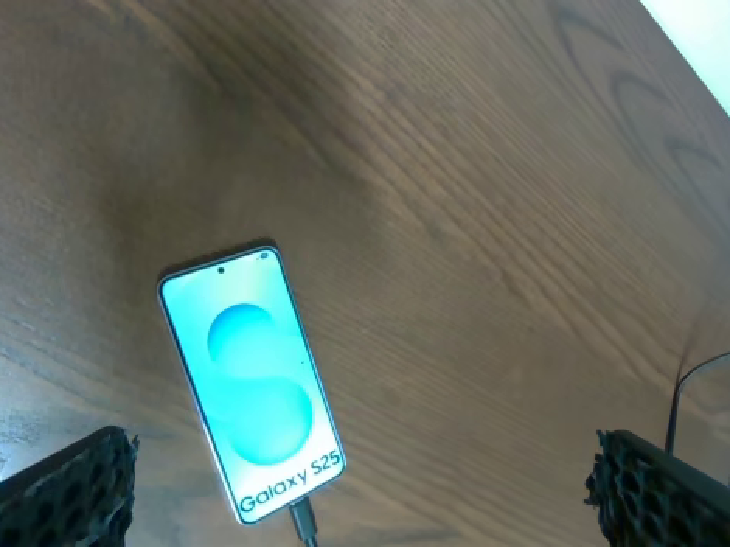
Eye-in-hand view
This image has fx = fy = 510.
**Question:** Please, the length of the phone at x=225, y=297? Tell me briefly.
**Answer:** I'd put the phone at x=225, y=297 at 5.8in.

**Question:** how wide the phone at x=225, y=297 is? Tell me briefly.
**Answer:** 2.7in

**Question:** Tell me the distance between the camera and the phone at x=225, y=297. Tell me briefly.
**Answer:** Close to 10.9in.

